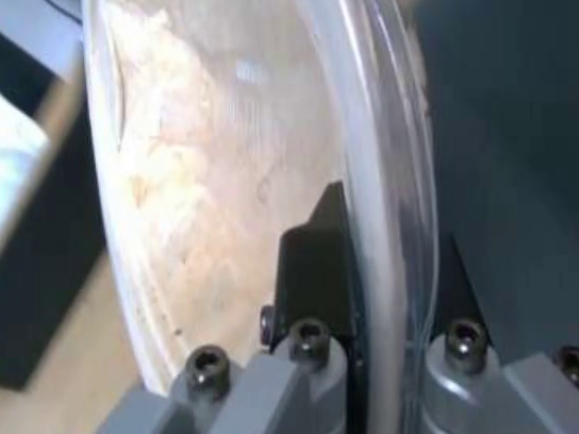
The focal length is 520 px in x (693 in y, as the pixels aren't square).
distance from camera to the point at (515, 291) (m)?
It's roughly 0.182 meters from the lens.
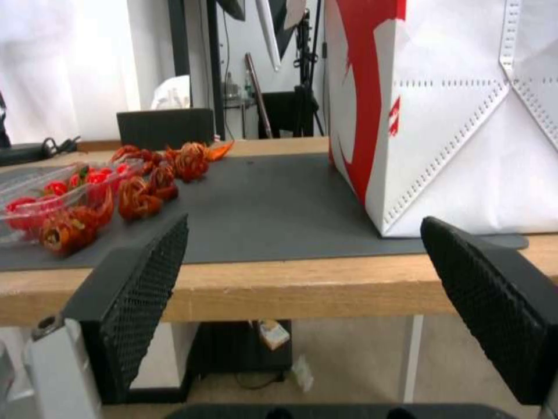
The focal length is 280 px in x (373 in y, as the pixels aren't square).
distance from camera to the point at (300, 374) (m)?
It's roughly 1.153 meters from the lens.
